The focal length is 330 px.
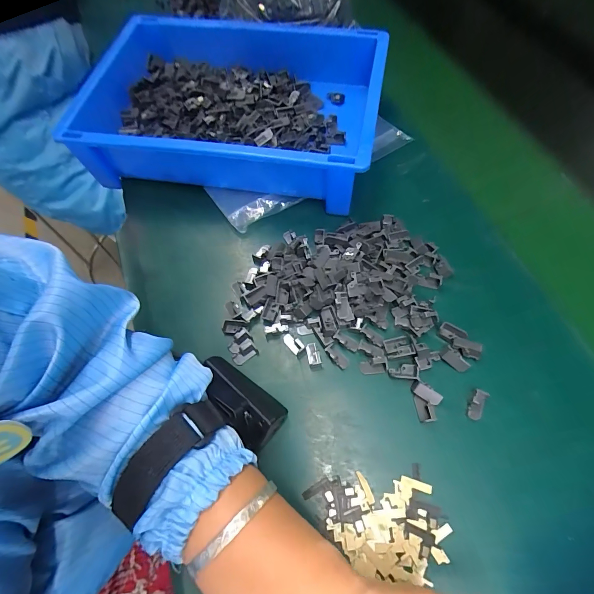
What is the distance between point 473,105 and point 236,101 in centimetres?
109.9

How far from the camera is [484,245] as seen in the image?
323mm

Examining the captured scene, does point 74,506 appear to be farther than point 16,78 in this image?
No

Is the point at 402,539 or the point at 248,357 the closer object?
the point at 402,539

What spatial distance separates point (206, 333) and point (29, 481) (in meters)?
0.146

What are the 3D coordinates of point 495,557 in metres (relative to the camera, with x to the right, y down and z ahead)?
(0.130, 0.170, 0.214)

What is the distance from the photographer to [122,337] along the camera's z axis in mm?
197

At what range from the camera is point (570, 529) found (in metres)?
0.220

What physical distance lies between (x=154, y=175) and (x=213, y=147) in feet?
0.330

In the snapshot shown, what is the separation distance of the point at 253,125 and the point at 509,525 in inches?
16.16

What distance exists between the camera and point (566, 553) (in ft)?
0.701

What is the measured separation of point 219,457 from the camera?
0.613 ft

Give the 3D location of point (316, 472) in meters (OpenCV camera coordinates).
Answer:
(0.015, 0.128, 0.241)

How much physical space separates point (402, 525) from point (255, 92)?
0.426 metres

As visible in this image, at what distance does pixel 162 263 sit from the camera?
0.332 metres

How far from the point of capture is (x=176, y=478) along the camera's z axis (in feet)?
0.561

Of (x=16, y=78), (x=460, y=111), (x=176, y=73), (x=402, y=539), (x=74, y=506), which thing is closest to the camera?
(x=402, y=539)

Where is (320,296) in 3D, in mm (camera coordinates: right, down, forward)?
(20, 0, 287)

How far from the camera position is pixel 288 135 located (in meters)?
0.359

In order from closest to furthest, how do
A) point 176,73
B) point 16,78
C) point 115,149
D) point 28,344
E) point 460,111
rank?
point 28,344
point 115,149
point 176,73
point 16,78
point 460,111

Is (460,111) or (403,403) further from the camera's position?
(460,111)

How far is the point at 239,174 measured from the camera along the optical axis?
32.4cm

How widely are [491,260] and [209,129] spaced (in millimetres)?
320
